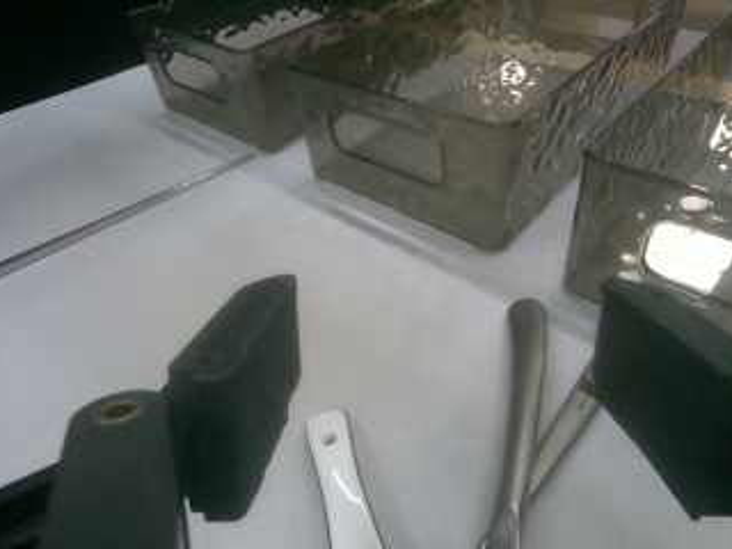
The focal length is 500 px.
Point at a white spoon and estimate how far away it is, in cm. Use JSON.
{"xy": [339, 486], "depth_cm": 18.1}
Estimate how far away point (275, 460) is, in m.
0.197
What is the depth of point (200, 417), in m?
0.066
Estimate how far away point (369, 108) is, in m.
0.267
